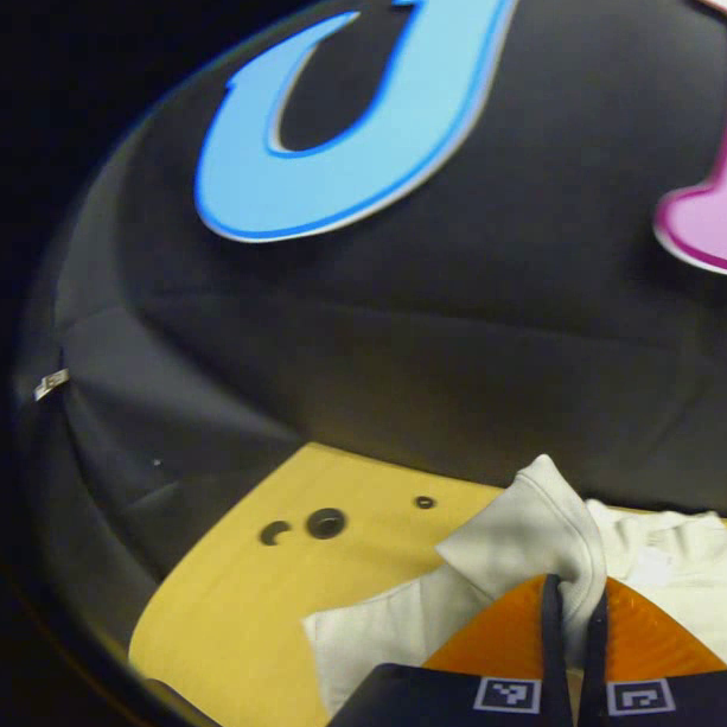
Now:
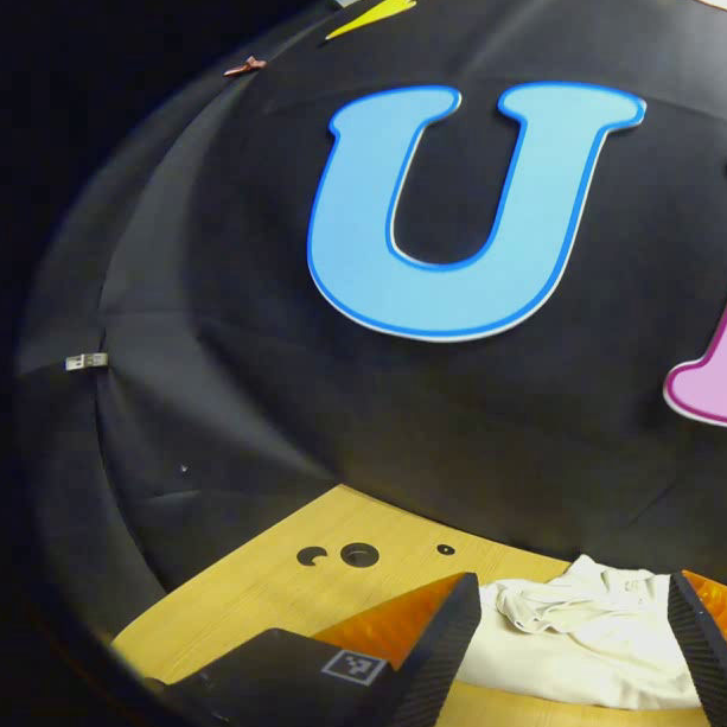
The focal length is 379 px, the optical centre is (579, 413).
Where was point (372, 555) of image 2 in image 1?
[341, 521]
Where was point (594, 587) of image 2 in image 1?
[613, 533]
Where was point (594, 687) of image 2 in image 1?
hidden
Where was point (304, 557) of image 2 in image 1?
[267, 536]
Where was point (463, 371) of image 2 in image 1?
[380, 265]
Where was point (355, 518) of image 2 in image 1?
[321, 481]
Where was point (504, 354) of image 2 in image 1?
[431, 229]
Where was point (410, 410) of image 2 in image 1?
[337, 334]
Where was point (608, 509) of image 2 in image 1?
[614, 429]
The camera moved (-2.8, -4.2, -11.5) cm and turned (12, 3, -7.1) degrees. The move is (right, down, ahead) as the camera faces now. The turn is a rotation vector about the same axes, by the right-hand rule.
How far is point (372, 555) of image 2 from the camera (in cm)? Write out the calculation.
In image 1: (341, 521)
Lens distortion: too large to triangulate
Depth by eye ≈ 41.8 cm
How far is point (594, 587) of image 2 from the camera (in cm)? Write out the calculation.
In image 1: (613, 533)
Lens distortion: too large to triangulate
Depth by eye ≈ 47.0 cm
